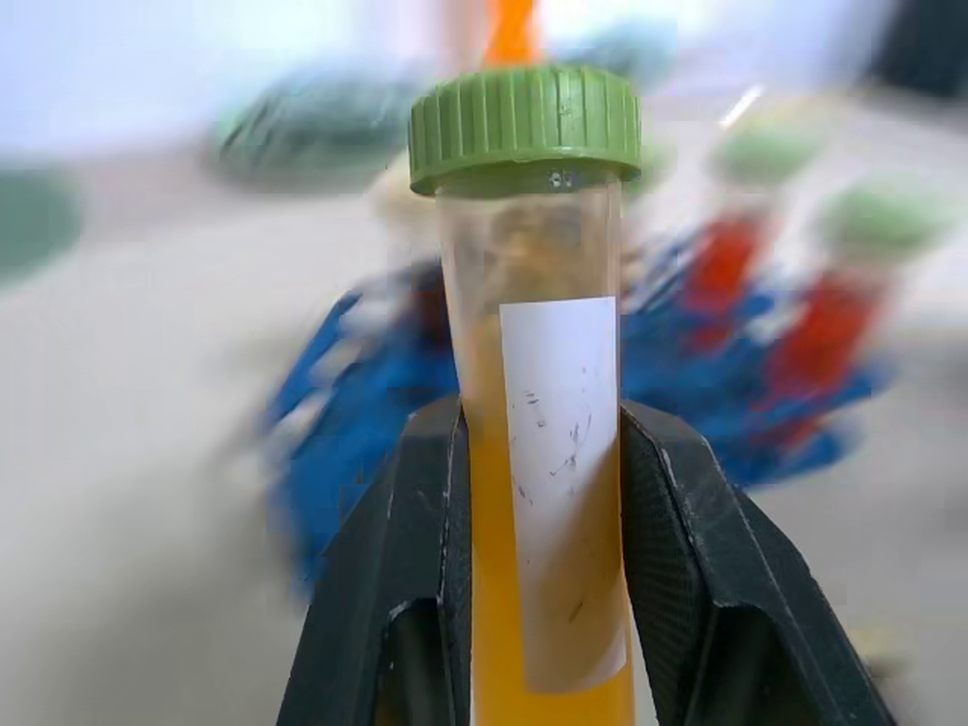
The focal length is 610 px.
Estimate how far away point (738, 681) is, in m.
0.061
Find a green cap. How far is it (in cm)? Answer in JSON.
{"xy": [505, 117], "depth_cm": 7.3}
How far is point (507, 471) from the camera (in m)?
0.084
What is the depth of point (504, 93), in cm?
7.2
